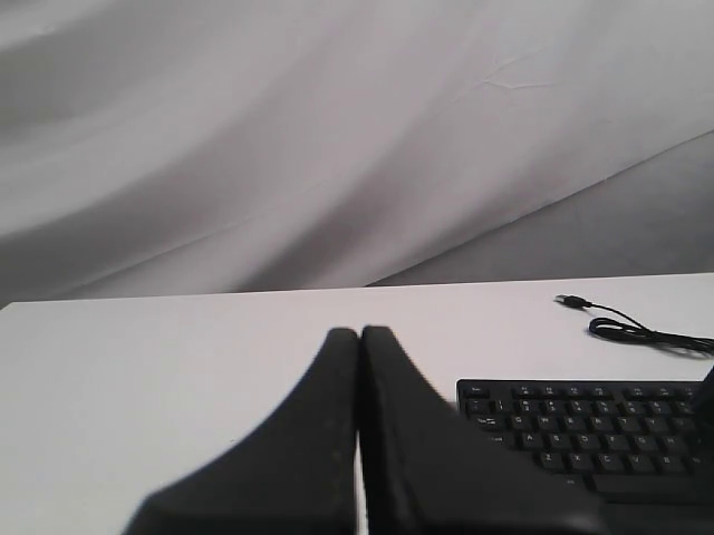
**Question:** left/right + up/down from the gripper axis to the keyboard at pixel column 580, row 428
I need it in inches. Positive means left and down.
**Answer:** [-5.2, 5.8]

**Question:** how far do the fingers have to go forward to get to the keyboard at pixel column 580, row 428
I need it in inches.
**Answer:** 6.6

